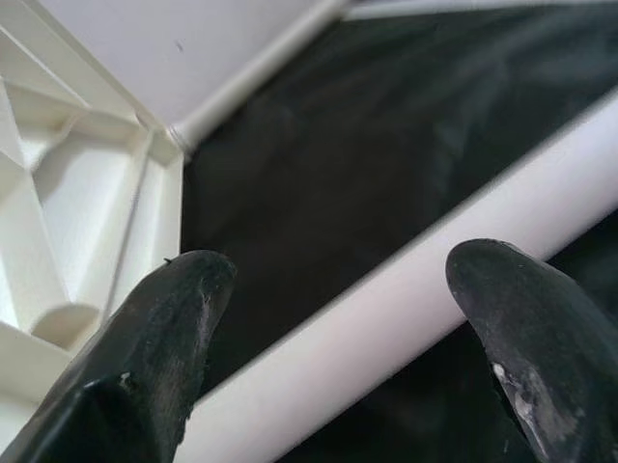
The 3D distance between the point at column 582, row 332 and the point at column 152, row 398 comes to 68 mm.
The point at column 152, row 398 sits 60 mm from the camera.
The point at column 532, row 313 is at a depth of 68 mm.
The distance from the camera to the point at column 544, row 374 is 66 mm.
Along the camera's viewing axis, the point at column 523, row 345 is 70 mm out.
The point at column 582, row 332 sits 61 mm from the camera.
